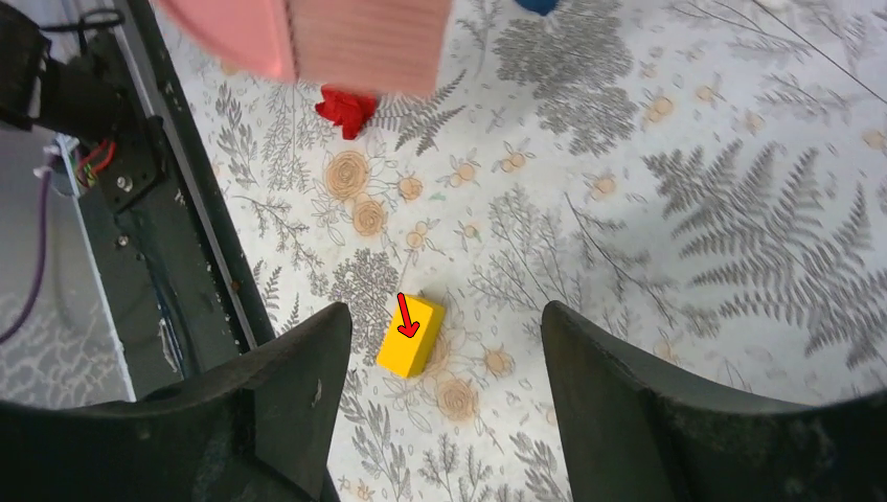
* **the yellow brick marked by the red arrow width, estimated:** 3.4 cm
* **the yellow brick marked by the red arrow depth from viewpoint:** 29.4 cm
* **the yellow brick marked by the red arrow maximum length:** 5.3 cm
